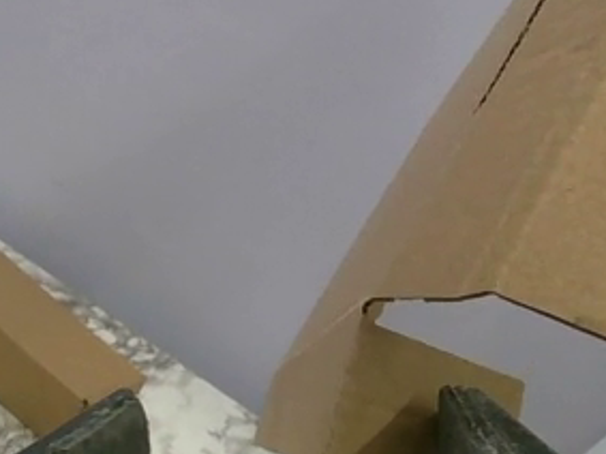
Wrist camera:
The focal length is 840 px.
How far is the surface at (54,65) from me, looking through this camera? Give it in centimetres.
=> Somewhere near 89.2 centimetres.
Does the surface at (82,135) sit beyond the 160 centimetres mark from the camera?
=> no
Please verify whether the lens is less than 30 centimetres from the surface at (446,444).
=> yes
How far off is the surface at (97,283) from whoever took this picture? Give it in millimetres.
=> The camera is 930 millimetres from the surface at (97,283).
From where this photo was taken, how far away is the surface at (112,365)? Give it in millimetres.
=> Estimated at 697 millimetres.
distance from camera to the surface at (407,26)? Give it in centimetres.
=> Somewhere near 83.3 centimetres.
